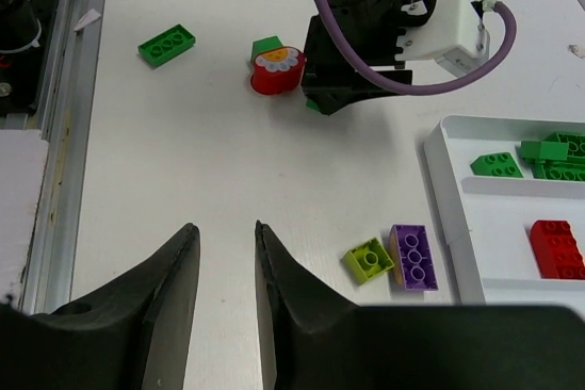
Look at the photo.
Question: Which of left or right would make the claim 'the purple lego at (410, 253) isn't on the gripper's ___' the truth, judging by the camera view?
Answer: Left.

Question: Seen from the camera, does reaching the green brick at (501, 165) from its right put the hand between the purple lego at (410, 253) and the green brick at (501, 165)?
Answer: No.

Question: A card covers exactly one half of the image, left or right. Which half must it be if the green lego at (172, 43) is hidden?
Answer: Left.

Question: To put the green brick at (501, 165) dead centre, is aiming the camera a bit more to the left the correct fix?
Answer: No.

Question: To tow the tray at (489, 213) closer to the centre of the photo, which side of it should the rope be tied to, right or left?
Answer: Left.

